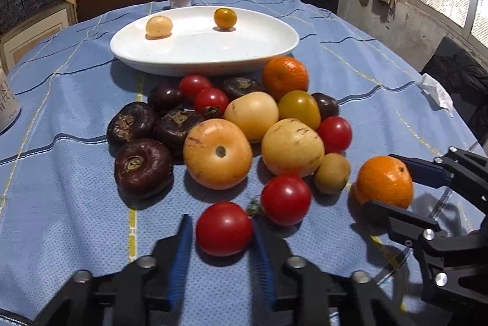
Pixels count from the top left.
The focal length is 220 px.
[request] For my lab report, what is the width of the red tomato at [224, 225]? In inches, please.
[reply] Roughly 1.1 in
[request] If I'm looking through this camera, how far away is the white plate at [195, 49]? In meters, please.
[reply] Roughly 0.260 m
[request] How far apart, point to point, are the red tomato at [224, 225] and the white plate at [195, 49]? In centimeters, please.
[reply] Roughly 24.5 cm
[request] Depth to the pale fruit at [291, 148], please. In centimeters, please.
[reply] Roughly 12.2 cm
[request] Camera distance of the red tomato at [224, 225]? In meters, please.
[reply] Roughly 0.103 m
